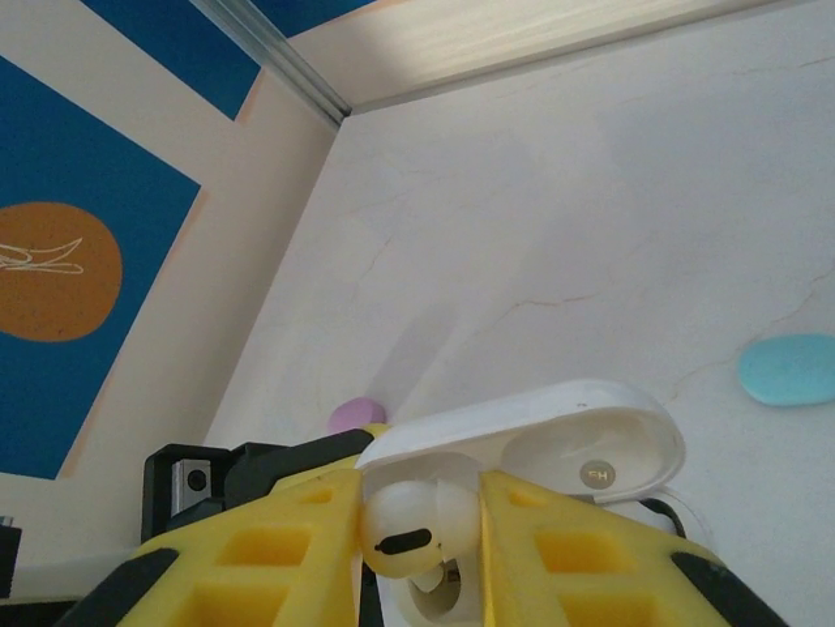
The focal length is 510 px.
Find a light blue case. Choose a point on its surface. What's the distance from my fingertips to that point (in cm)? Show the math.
Where the fingertips would meet: at (422, 497), depth ≈ 9.4 cm
Light blue case: at (789, 370), depth ≈ 30.7 cm
Forward = object depth − fingertip depth = 30.7 − 9.4 = 21.3 cm
Right of the fingertips ≈ 22.7 cm
Down from the fingertips ≈ 0.2 cm
Straight-line distance = √(forward² + right² + down²) = √(21.3² + 22.7² + 0.2²) = 31.1 cm
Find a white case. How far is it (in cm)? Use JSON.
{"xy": [574, 426], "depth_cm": 8.6}
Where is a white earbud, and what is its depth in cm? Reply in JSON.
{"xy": [401, 520], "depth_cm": 8.7}
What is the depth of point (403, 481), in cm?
9.1
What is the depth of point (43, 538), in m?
0.60
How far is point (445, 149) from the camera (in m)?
0.63
